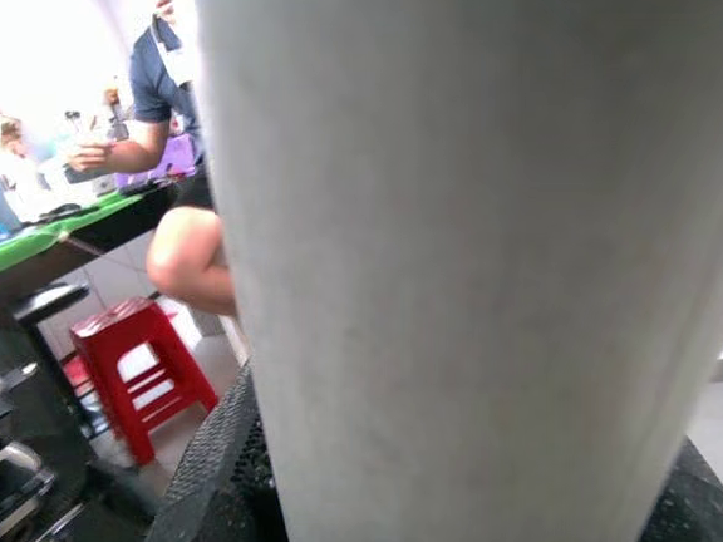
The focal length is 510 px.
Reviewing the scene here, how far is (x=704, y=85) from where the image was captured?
0.126 ft

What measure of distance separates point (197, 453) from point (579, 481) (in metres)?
0.046

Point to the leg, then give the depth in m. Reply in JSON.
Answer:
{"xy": [476, 262], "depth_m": 0.044}

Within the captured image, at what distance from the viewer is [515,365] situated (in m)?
0.048

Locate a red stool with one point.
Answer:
(136, 369)

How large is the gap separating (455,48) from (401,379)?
3.0cm

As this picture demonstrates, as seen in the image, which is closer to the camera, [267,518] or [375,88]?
[375,88]

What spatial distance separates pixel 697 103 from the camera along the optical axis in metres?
0.039

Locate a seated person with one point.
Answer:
[180,244]

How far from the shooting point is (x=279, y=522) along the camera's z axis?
0.209 feet

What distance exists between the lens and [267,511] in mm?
63

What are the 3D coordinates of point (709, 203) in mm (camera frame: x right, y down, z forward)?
(29, -6, 42)

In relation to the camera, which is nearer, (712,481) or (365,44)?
(365,44)

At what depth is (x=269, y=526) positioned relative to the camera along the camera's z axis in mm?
63

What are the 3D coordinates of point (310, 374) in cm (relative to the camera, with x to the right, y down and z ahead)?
(-0.5, 1.1, 5.4)

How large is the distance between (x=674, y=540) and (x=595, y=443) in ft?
0.069

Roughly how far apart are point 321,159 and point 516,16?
1.9cm

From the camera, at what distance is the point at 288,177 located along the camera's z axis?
0.046 metres

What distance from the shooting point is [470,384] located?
49mm
